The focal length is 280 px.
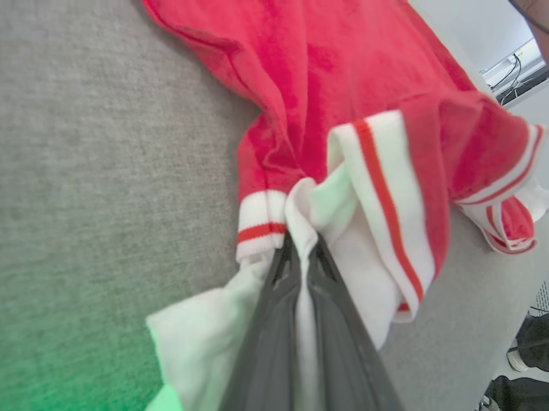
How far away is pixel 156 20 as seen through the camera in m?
0.101

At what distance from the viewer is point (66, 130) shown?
0.263 ft

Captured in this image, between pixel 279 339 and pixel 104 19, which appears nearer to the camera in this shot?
pixel 279 339

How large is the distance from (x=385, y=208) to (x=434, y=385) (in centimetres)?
11.9

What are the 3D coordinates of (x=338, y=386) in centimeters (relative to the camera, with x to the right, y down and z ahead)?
(1.3, 3.6, 5.7)

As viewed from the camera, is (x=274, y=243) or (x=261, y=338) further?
(x=274, y=243)

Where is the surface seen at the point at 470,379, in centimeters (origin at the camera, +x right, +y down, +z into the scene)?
(11.6, 10.5, 15.9)

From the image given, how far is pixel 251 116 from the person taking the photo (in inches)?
4.40

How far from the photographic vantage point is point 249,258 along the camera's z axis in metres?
0.090

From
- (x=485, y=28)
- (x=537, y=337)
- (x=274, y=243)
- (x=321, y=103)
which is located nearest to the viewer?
(x=274, y=243)

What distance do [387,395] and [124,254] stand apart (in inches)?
2.79

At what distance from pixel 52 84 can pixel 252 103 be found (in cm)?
6.2

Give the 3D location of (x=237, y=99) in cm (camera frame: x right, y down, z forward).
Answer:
(-1.5, -4.1, 11.1)

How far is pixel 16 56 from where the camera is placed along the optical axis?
0.259 feet

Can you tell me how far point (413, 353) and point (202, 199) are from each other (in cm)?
12.4

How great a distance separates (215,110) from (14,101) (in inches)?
2.14

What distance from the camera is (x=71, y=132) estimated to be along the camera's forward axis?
0.081m

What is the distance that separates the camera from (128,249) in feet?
0.267

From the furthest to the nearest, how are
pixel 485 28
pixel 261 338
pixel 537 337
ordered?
pixel 485 28 > pixel 537 337 > pixel 261 338

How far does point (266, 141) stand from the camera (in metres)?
0.101

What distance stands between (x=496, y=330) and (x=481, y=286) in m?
0.035

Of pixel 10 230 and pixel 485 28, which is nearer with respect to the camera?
pixel 10 230

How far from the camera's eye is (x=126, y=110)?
0.294 feet
